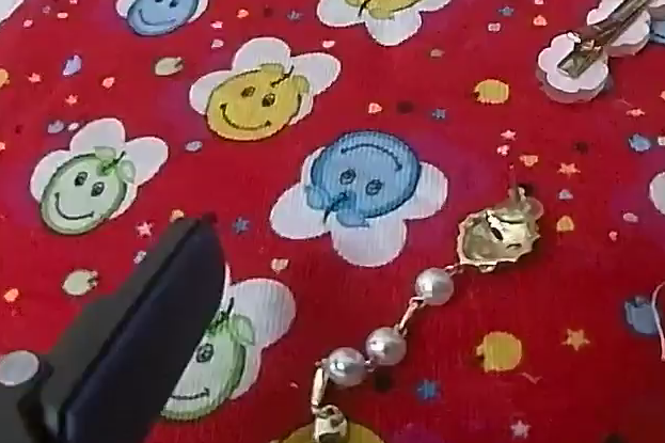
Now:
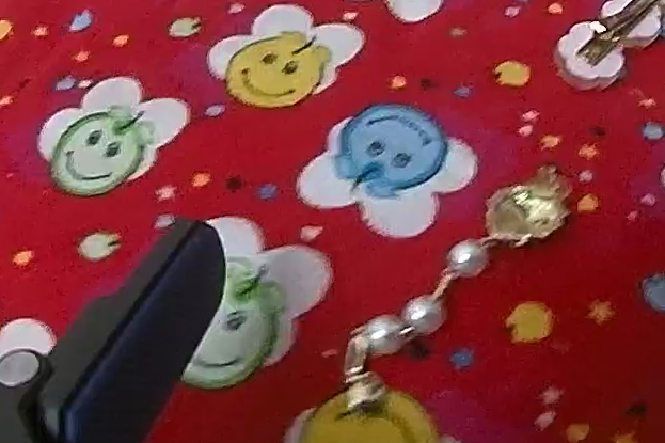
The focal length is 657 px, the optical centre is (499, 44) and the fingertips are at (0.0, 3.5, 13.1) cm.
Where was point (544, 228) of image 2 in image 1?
[514, 252]
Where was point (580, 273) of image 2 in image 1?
[555, 298]
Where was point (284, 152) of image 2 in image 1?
[258, 184]
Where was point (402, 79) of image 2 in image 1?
[378, 104]
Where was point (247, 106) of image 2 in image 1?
[224, 140]
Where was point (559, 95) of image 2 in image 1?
[541, 111]
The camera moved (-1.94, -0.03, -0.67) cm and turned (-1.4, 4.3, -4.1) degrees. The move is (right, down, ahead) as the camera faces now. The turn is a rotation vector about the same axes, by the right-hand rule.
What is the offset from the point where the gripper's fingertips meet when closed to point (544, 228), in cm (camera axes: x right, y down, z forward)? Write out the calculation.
Match in image 1: (514, 252)
Lens distortion: small
Without the rotation = (514, 252) rotated by (1.4, -4.3, 4.1) degrees = (450, 234)
Parallax in x = 450 - 544 = -94 px
Pixels from centre = 450 - 499 = -49 px
Depth = (focal length · move right - pixels from centre · move ahead) / parallax = (657 · (-1.94) - (-49) · (-0.67)) / (-94) = (-1274.58 - 32.83) / (-94) = -1307.41 / (-94) = 13.9 cm
Right of the camera = (x - centre x) · depth / focal length = (544 - 499) · 13.9 / 657 = 1.0 cm
Down from the camera = (y - centre y) · depth / focal length = (228 - 44) · 13.9 / 657 = 3.9 cm
Offset = (right, down, depth) - fingertips = (1.0, 3.9, 13.9) - (0.0, 3.5, 13.1) = (1.0, 0.4, 0.8) cm
Between the fingers? maybe
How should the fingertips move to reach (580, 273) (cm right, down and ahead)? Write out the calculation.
Match in image 1: (555, 298)
Lens distortion: noticeable, but triangulation still works here
Without the rotation = (555, 298) rotated by (1.4, -4.3, 4.1) degrees = (488, 281)
Parallax in x = 488 - 580 = -92 px
Pixels from centre = 488 - 499 = -11 px
Depth = (focal length · move right - pixels from centre · move ahead) / parallax = (657 · (-1.94) - (-11) · (-0.67)) / (-92) = (-1274.58 - 7.37) / (-92) = -1281.95 / (-92) = 13.9 cm
Right of the camera ≈ 1.8 cm
Down from the camera ≈ 5.1 cm
Offset = (right, down, depth) - fingertips = (1.8, 5.1, 13.9) - (0.0, 3.5, 13.1) = (1.8, 1.6, 0.8) cm
Between the fingers? maybe
